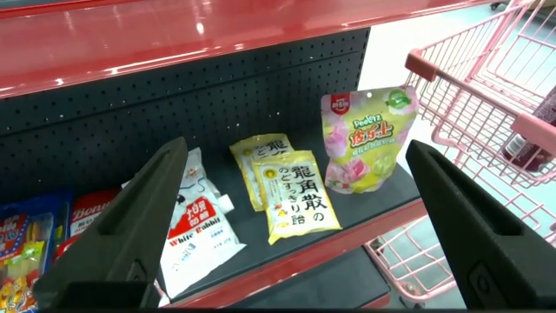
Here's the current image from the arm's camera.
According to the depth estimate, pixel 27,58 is 5.8 in from the camera.
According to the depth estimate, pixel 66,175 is 20.8 in from the camera.
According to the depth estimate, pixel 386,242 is 39.5 in from the camera.
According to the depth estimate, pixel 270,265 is 18.7 in from the camera.
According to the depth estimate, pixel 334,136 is 19.1 in from the camera.
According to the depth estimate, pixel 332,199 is 21.8 in from the camera.
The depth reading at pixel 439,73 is 19.1 in.
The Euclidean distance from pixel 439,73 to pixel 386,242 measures 26.9 in.
